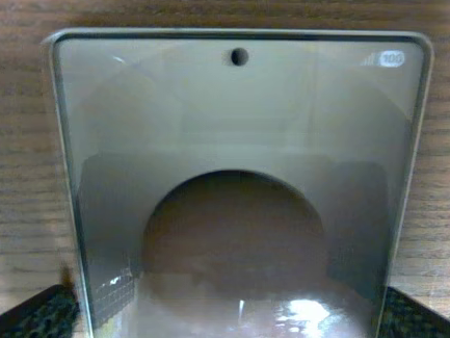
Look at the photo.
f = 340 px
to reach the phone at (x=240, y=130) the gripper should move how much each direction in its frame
right 0.5 cm, up 4.9 cm, forward 0.8 cm
